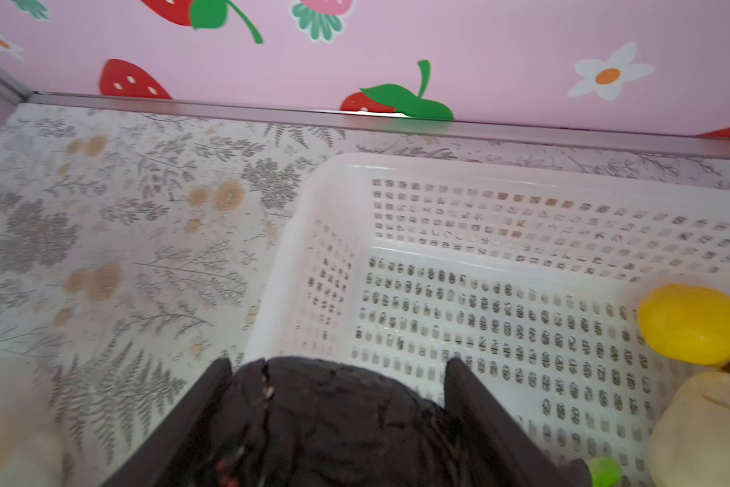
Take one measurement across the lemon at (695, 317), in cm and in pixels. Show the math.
Actual size: about 4.9 cm
Edge pixels: (687, 362), (702, 287)
Size in pixels = sqrt((702 - 687)^2 + (362 - 287)^2) = 76 px
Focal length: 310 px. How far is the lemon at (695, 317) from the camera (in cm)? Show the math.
Depth = focal length * actual size / size in pixels = 310 * 4.9 / 76 = 20.0 cm
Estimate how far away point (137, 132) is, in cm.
47.7
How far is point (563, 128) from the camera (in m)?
0.37
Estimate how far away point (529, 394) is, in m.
0.25
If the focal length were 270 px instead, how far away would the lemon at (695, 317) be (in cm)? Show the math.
Depth = focal length * actual size / size in pixels = 270 * 4.9 / 76 = 17.4 cm
